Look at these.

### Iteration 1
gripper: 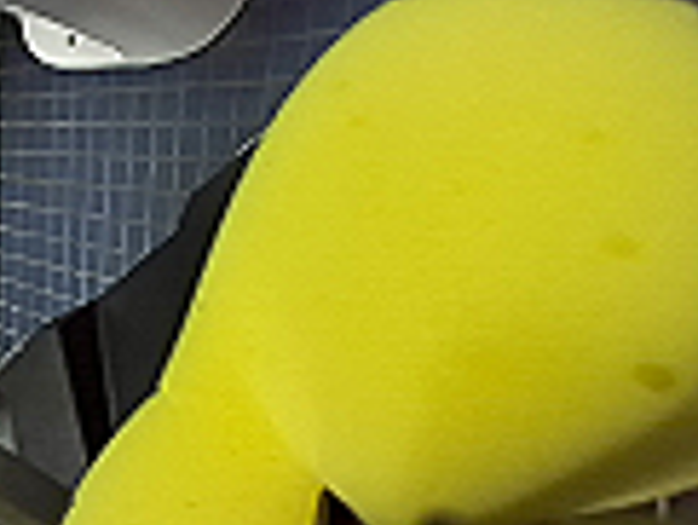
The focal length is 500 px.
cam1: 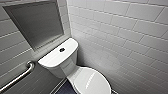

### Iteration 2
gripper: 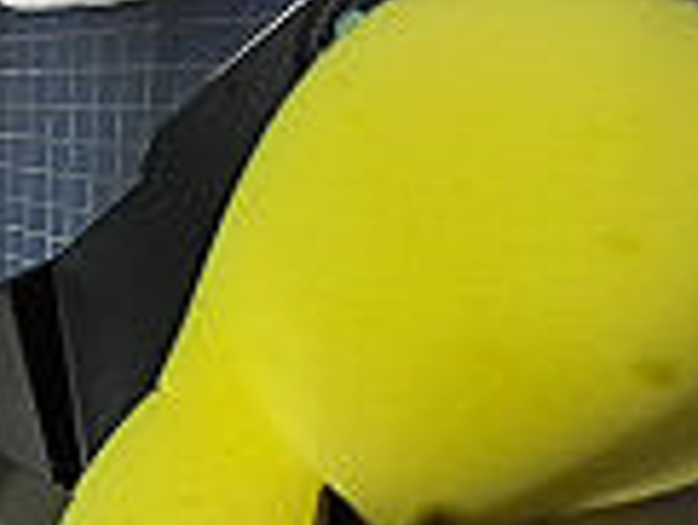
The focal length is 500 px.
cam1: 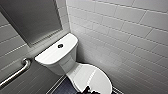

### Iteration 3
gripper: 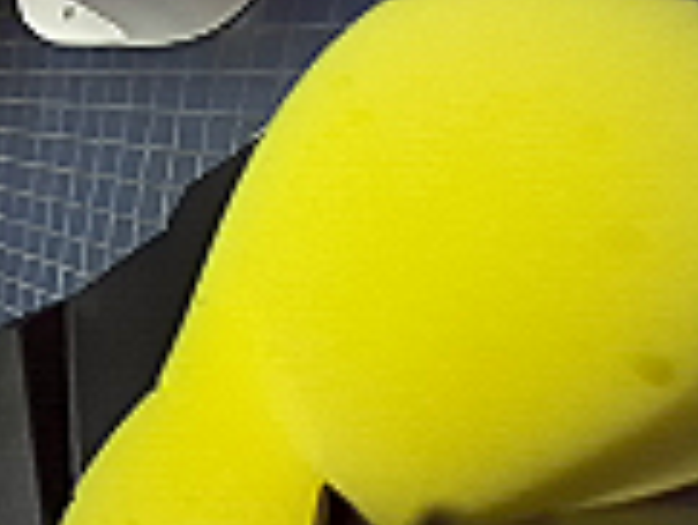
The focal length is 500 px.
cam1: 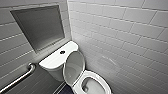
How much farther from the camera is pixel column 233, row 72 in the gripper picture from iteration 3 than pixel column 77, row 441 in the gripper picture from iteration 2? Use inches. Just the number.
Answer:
8.5
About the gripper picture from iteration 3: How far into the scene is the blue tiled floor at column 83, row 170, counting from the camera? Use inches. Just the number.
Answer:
29.0
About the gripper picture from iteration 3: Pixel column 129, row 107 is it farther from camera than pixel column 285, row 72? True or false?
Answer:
True.
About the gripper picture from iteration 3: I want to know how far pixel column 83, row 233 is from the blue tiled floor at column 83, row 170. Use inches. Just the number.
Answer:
3.9
